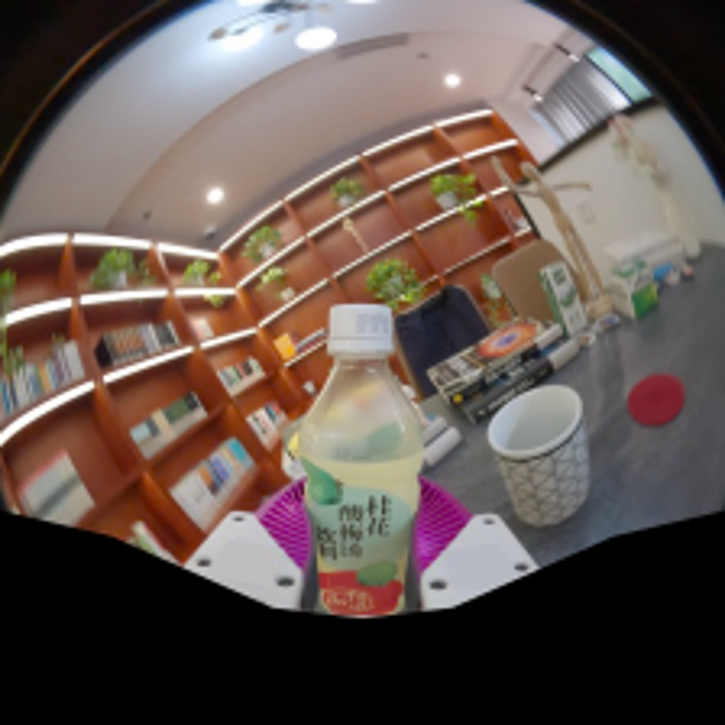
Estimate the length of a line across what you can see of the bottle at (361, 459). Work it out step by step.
Real size ≈ 4.6 cm
Edge pixels: (302, 459), (422, 459)
Size in pixels = 422 − 302 = 120 px
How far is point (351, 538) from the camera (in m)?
0.10
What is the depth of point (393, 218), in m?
2.25
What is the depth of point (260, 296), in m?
2.54
